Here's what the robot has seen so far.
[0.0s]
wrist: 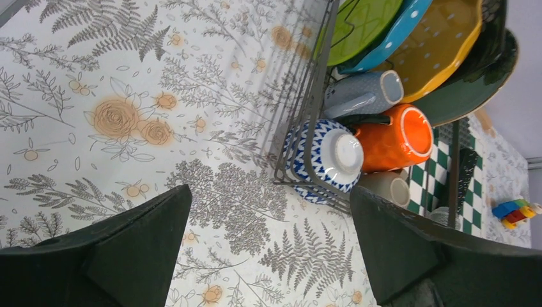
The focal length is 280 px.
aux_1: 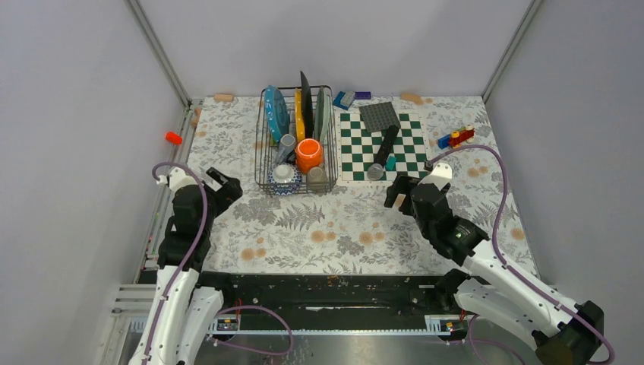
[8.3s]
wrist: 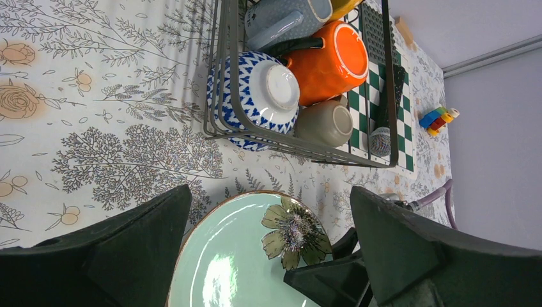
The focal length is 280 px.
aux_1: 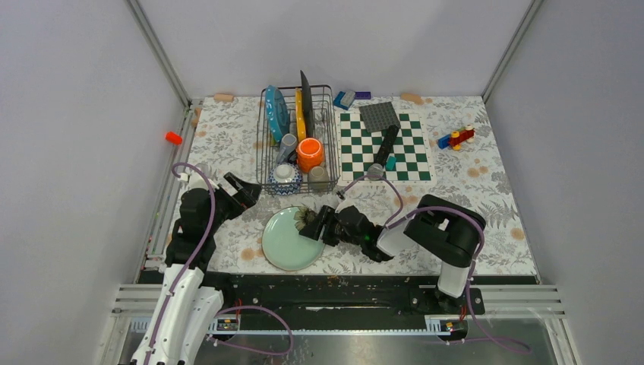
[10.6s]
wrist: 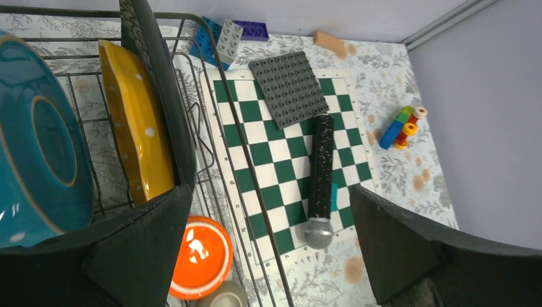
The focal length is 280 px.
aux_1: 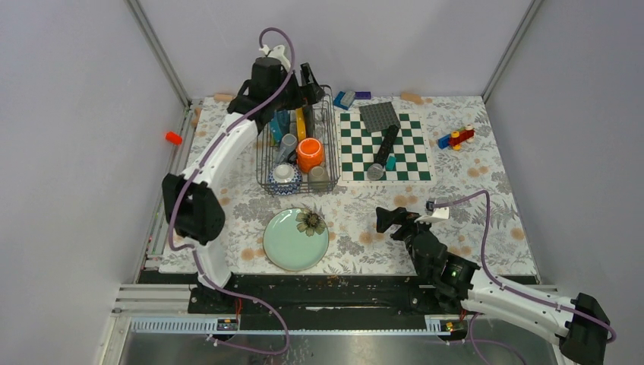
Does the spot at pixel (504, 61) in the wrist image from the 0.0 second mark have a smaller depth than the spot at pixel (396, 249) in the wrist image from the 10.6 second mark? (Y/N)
N
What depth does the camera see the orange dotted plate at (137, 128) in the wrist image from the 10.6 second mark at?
19.4 cm
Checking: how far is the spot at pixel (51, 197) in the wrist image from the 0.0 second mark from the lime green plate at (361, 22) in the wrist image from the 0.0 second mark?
40.6 cm
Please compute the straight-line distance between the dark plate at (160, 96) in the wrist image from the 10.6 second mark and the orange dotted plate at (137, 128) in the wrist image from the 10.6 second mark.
2.8 cm
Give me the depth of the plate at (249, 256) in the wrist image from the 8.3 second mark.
31.4 cm
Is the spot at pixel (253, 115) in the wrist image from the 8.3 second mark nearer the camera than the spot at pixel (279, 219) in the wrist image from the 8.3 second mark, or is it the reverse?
the spot at pixel (253, 115) in the wrist image from the 8.3 second mark
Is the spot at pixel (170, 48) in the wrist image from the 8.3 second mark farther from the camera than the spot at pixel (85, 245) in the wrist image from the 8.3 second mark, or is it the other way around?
the spot at pixel (170, 48) in the wrist image from the 8.3 second mark
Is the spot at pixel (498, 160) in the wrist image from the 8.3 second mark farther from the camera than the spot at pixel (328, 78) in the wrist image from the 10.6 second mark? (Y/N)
Y
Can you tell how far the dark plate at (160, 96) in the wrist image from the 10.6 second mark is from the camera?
20.0 cm
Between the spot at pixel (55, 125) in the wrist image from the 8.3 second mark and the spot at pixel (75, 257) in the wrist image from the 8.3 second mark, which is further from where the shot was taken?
the spot at pixel (55, 125) in the wrist image from the 8.3 second mark
